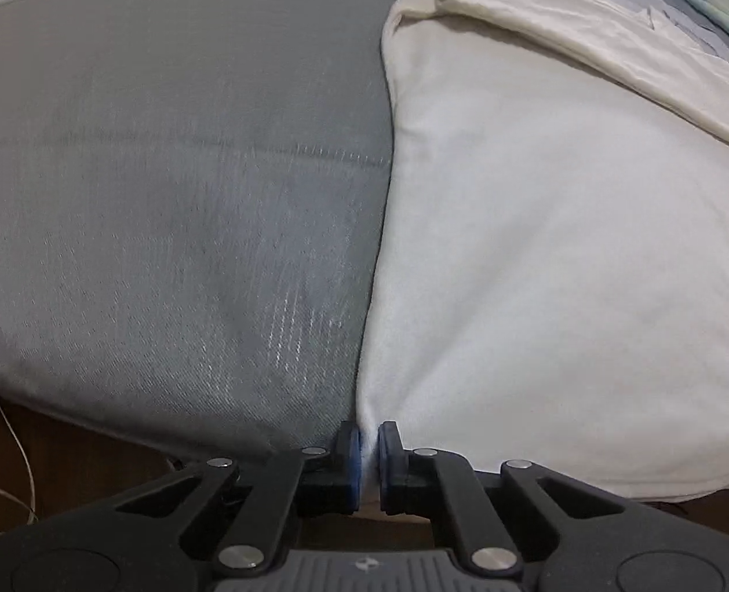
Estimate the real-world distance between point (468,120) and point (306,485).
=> 217 mm.
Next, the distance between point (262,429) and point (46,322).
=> 115 mm.
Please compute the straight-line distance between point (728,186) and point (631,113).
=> 119 mm.
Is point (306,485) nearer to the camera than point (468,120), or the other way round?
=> Point (306,485).
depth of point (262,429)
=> 162 mm.
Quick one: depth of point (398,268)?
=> 188 mm.
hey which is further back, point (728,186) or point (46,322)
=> Point (728,186).
